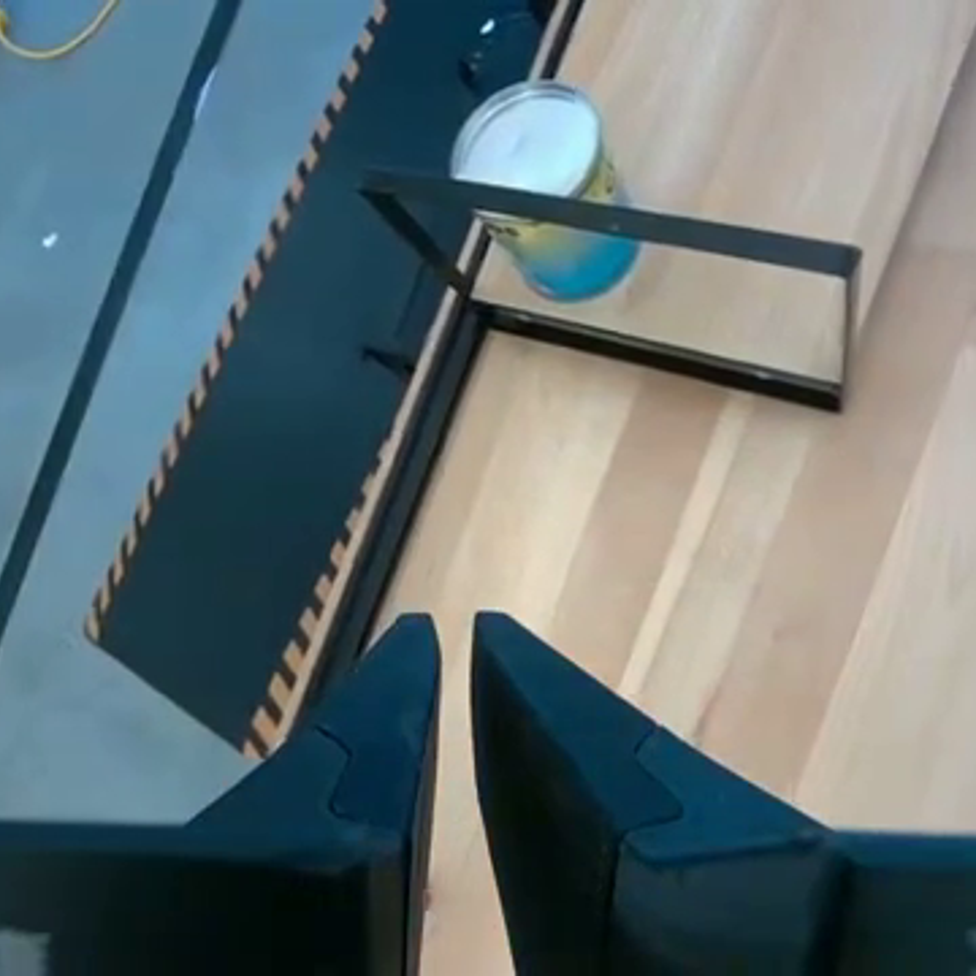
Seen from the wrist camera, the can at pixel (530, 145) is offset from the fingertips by 2.5 inches right.
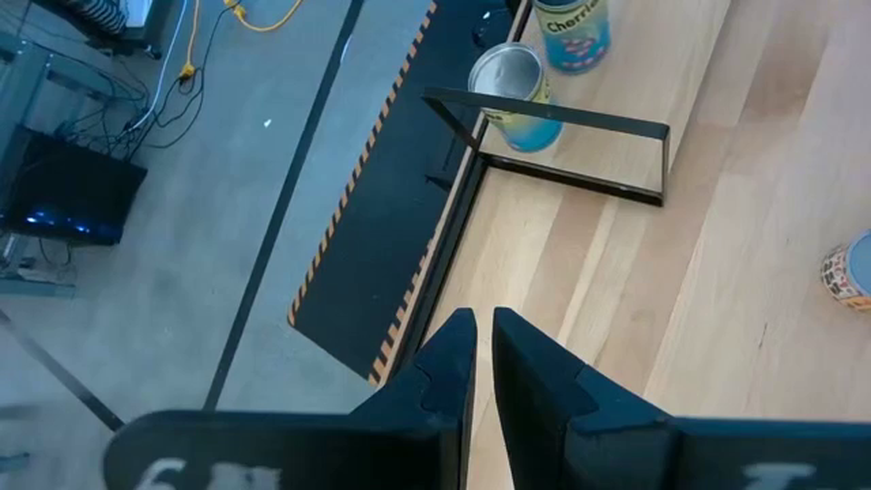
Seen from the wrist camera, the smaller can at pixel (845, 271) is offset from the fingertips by 11.9 inches right.
